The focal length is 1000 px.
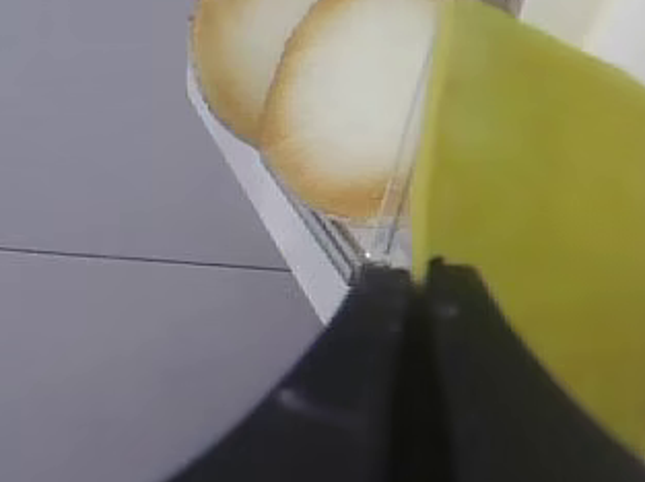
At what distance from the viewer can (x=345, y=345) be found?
9.7 cm

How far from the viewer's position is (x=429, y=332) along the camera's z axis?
0.10m

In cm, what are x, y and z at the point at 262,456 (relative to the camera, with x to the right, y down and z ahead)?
(-0.4, 1.6, 7.8)

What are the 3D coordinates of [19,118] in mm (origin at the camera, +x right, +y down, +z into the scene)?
(-301, -125, 1039)

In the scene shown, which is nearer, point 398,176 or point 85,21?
point 398,176

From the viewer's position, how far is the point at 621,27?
284 millimetres

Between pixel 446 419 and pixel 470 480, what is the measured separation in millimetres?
13

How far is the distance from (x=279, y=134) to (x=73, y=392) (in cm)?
91.7

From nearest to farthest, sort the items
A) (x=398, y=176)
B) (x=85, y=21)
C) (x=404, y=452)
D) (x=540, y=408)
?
(x=540, y=408) < (x=404, y=452) < (x=398, y=176) < (x=85, y=21)

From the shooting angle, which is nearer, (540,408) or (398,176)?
(540,408)

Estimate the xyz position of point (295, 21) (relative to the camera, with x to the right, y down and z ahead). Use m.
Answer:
(-0.010, -0.081, 0.367)

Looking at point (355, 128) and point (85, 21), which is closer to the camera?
point (355, 128)

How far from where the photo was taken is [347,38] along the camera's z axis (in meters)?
0.34

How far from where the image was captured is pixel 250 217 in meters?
1.17

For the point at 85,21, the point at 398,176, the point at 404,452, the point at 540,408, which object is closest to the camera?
the point at 540,408

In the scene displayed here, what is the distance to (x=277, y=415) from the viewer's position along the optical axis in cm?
8.5

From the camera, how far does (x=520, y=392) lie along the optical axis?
8.7 cm

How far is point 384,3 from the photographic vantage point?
334 mm

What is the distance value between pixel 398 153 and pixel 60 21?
778mm

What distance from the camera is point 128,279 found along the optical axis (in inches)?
45.57

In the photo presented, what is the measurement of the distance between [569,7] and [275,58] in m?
0.12

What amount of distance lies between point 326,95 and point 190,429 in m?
0.99
